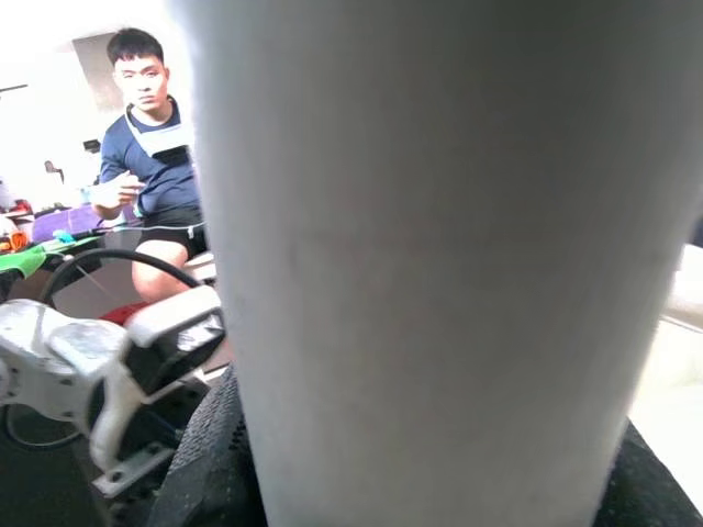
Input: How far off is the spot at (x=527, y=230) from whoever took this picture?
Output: 4.2 centimetres.
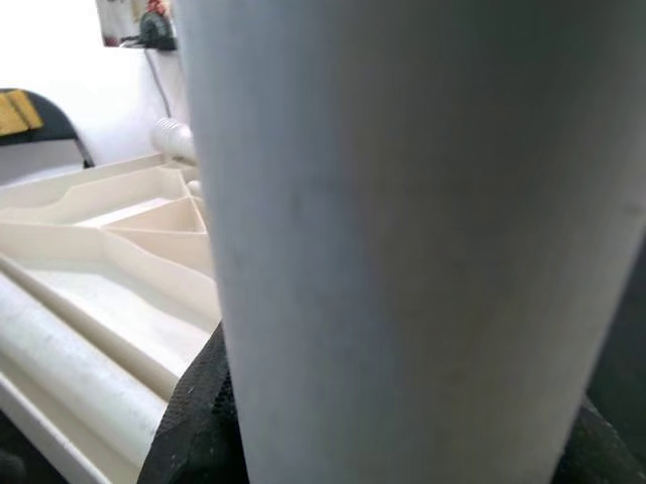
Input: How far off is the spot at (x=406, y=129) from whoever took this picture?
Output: 4.2 centimetres.
